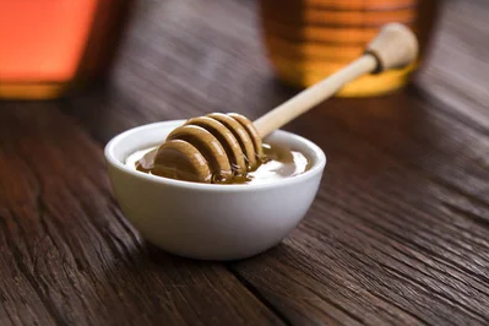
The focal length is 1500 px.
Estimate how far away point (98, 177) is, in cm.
70.3
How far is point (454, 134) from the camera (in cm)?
78.3
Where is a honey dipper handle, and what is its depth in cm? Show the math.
Pixel: (371, 61)
Opposite edges: (257, 130), (413, 34)
Size in pixels = √((413 - 257)² + (130 - 34)²) = 183 px
Physical size ≈ 8.7 cm
Distance = focal length × physical size / size in pixels = 1500 × 8.7 / 183 = 71.3 cm
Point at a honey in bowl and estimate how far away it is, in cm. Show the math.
Pixel: (264, 173)
Opposite edges: (126, 166), (310, 166)
Size in pixels = 310 - 126 = 184 px
Physical size ≈ 7.6 cm
Distance = focal length × physical size / size in pixels = 1500 × 7.6 / 184 = 62.0 cm
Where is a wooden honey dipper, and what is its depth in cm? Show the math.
Pixel: (245, 136)
Opposite edges: (159, 175), (414, 38)
Size in pixels = √((414 - 159)² + (175 - 38)²) = 289 px
Physical size ≈ 11.7 cm
Distance = focal length × physical size / size in pixels = 1500 × 11.7 / 289 = 60.7 cm
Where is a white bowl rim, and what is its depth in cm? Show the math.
Pixel: (210, 186)
Opposite edges: (104, 155), (322, 169)
Size in pixels = √((322 - 104)² + (169 - 155)²) = 218 px
Physical size ≈ 9.0 cm
Distance = focal length × physical size / size in pixels = 1500 × 9.0 / 218 = 61.9 cm
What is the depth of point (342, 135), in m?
0.772
